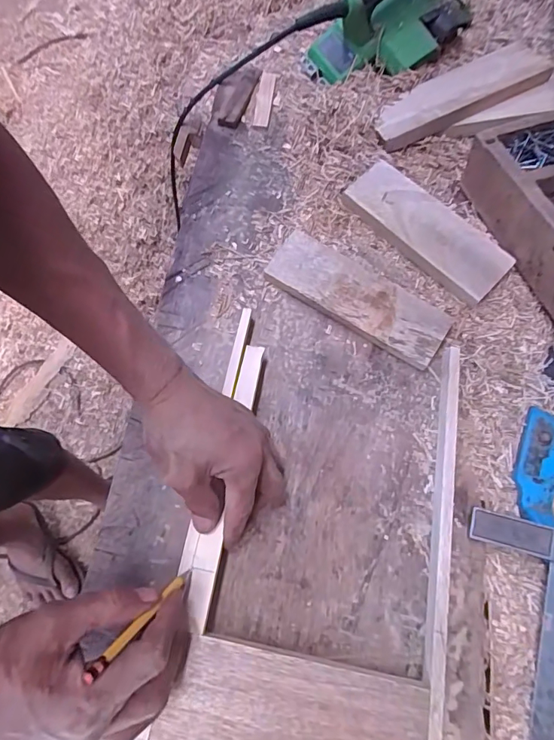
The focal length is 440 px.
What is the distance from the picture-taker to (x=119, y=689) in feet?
0.907

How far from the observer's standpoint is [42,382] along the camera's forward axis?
119.1 centimetres

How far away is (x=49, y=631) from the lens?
28.4cm

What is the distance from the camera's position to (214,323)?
48.4 centimetres

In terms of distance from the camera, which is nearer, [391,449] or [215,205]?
[391,449]

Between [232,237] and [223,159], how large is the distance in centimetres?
12.5

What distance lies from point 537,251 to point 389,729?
0.456 meters

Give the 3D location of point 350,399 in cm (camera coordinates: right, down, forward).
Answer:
(7.6, 3.0, 46.0)

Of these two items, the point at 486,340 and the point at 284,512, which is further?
the point at 486,340

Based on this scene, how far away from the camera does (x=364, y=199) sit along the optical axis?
52.6cm

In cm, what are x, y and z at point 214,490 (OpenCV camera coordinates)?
(-5.1, 10.0, 36.7)

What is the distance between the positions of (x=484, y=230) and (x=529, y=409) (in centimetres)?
22.5

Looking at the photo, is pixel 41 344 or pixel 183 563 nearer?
pixel 183 563

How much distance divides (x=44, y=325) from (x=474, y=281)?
44.55 inches

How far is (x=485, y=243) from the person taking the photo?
0.518 meters

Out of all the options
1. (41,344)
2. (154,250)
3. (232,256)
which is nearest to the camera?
(232,256)

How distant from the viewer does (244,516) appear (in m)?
0.360

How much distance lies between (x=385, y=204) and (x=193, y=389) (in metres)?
0.343

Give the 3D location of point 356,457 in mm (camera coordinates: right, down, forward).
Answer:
(78, 86, 438)

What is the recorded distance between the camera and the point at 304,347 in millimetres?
481

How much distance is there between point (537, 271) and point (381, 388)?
0.210 metres

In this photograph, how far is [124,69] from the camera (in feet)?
2.962

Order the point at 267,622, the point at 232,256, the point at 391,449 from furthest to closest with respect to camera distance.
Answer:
the point at 232,256, the point at 391,449, the point at 267,622
